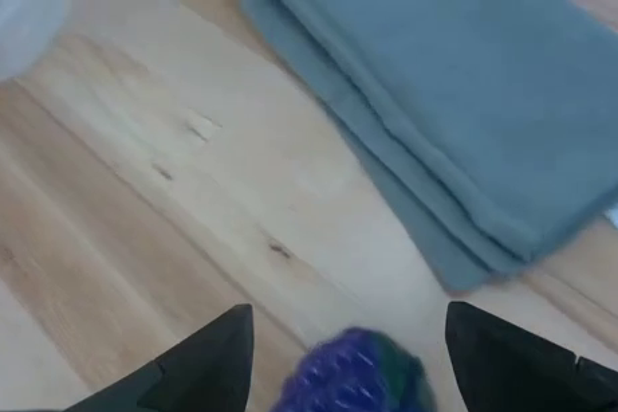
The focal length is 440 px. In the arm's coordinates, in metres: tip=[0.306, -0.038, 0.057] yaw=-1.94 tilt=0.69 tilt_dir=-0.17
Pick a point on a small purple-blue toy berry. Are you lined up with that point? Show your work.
Small purple-blue toy berry: at (351, 408)
Going straight down, the gripper lands at: (360, 333)
Gap right in the image: about -0.003 m
Gap up in the image: about -0.023 m
Image right, in the arm's axes = (cos(yaw), sin(yaw)) = (cos(-1.94), sin(-1.94)) = (-0.361, -0.933)
Image up, in the arm's axes = (-sin(yaw), cos(yaw)) = (0.933, -0.361)
Move = gap right * image right + gap up * image up = -0.003 * (-0.361, -0.933) + (-0.023) * (0.933, -0.361) = (-0.020, 0.011) m
Target = tip + move = (0.306, -0.038) + (-0.020, 0.011) = (0.286, -0.027) m
Length of the move = sqrt((-0.020)^2 + 0.011^2) = 0.023 m
Lined up (within 0.02 m)? 0.023 >= 0.02, so no
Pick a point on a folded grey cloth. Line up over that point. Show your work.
Folded grey cloth: at (510, 122)
Going straight down, the gripper lands at: (360, 333)
Gap right in the image: about 0.065 m
Gap up in the image: about 0.088 m
Image right, in the arm's axes = (cos(yaw), sin(yaw)) = (cos(-1.94), sin(-1.94)) = (-0.361, -0.933)
Image up, in the arm's axes = (-sin(yaw), cos(yaw)) = (0.933, -0.361)
Move = gap right * image right + gap up * image up = 0.065 * (-0.361, -0.933) + 0.088 * (0.933, -0.361) = (0.059, -0.092) m
Target = tip + move = (0.306, -0.038) + (0.059, -0.092) = (0.365, -0.130) m
Length of the move = sqrt(0.059^2 + (-0.092)^2) = 0.109 m
Lined up already (within 0.02 m)? 0.109 >= 0.02, so no
